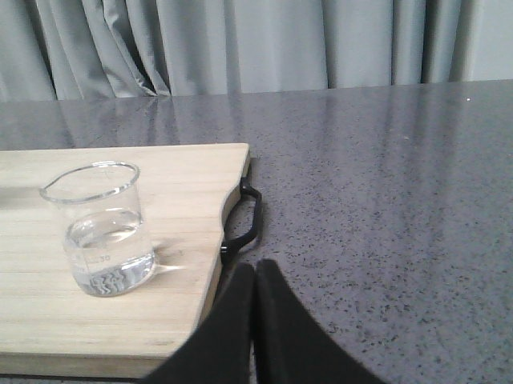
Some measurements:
[request] Align with the dark handle at pixel (230, 247): left or right?
[reply] left
[request] How much further along its pointing direction must the tool tip go to reach the level of the dark handle at pixel (230, 247)? Use meters.
[reply] about 0.130 m
